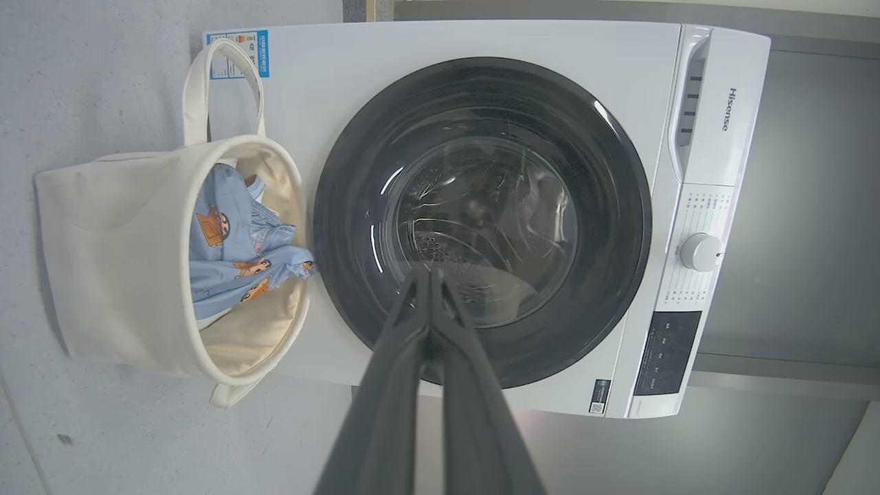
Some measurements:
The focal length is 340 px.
The width across the white knob works out to 5.2 cm.
The white knob lies at roughly 47.0 cm from the camera.
